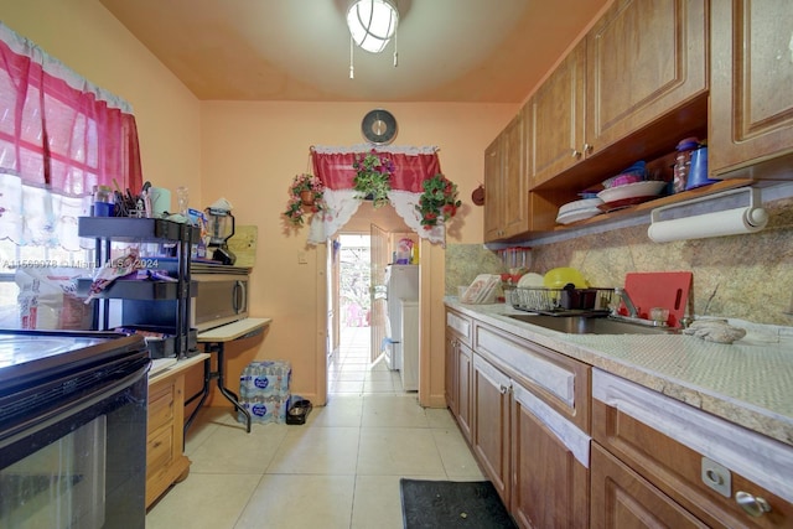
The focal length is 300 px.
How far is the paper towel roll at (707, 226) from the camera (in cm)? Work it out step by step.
Opposite edges: (647, 232), (768, 217)
Real span ~ 39.5 cm
Apparent span = sqrt((768 - 647)**2 + (232 - 217)**2) = 122 px
Depth = focal length * real span / apparent span = 300 * 39.5 / 122 = 97.1 cm
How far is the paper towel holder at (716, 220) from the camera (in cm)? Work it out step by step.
Opposite edges: (647, 228), (767, 211)
Real span ~ 35.8 cm
Apparent span = sqrt((767 - 647)**2 + (228 - 211)**2) = 121 px
Depth = focal length * real span / apparent span = 300 * 35.8 / 121 = 88.8 cm
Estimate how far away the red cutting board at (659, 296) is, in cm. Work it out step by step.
Opposite edges: (623, 287), (693, 287)
Real span ~ 29.4 cm
Apparent span = 693 - 623 = 70 px
Depth = focal length * real span / apparent span = 300 * 29.4 / 70 = 126.0 cm
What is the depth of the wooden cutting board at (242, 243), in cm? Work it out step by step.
Opposite edges: (242, 224), (242, 266)
Real span ~ 34.4 cm
Apparent span = 266 - 224 = 42 px
Depth = focal length * real span / apparent span = 300 * 34.4 / 42 = 245.7 cm
